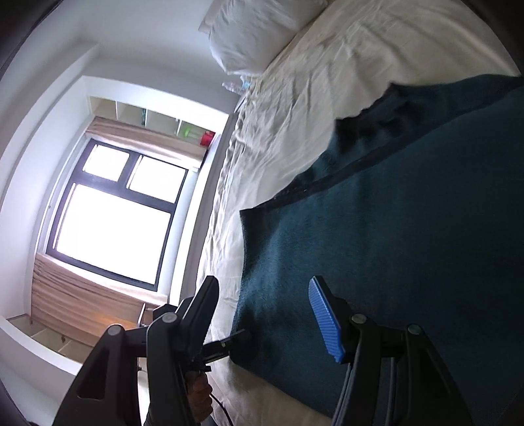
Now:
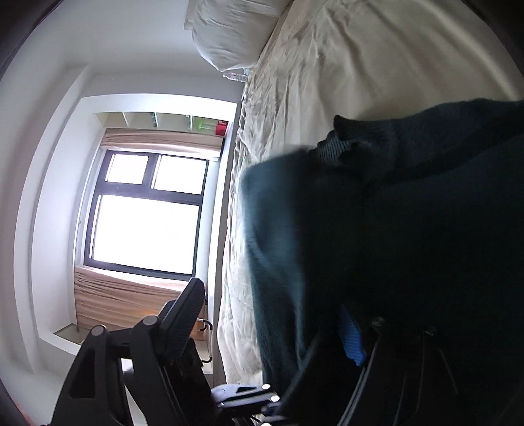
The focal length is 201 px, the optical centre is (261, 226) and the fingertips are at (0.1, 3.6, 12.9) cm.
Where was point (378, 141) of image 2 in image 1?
[429, 97]
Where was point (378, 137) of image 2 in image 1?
[430, 95]
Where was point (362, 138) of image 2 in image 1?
[415, 96]
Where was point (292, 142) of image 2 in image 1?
[320, 120]
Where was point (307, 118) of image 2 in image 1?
[342, 97]
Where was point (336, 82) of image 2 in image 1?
[377, 68]
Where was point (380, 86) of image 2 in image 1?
[422, 69]
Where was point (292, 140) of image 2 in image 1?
[320, 118]
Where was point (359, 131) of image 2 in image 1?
[414, 91]
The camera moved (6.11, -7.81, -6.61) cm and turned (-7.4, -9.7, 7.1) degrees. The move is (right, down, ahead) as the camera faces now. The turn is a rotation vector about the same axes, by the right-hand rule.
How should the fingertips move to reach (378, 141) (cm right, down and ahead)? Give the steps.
In image 1: (429, 97)
Lens distortion: too large to triangulate
Estimated depth ≈ 11.3 cm
Right of the camera ≈ 8.1 cm
Down from the camera ≈ -5.9 cm
Offset = (right, down, depth) − fingertips = (8.1, -5.9, 11.3) − (0.1, 3.6, 12.9) = (8.0, -9.5, -1.6) cm
Between the fingers? no
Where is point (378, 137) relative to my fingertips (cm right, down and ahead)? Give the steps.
In image 1: (430, 95)
Lens distortion: too large to triangulate
Estimated depth ≈ 11.2 cm
Right of the camera ≈ 8.1 cm
Down from the camera ≈ -6.2 cm
Offset = (right, down, depth) − fingertips = (8.1, -6.2, 11.2) − (0.1, 3.6, 12.9) = (8.0, -9.8, -1.7) cm
Between the fingers? no
